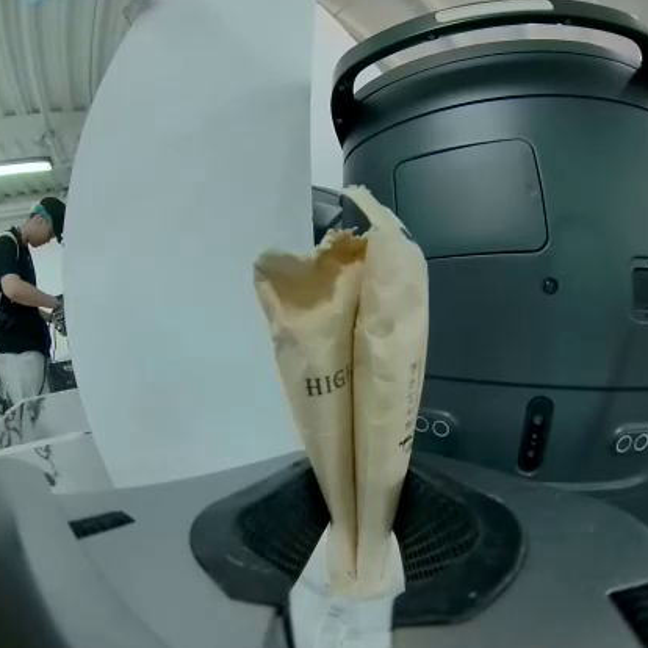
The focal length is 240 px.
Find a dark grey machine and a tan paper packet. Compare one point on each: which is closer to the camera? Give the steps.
Dark grey machine: at (531, 163), depth: about 17.5 cm
Tan paper packet: at (392, 321), depth: about 6.0 cm
Comparison: 6.0 < 17.5
Closer to the camera: tan paper packet
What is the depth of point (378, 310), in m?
0.059
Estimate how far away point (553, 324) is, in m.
0.191
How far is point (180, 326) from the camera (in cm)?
17.5
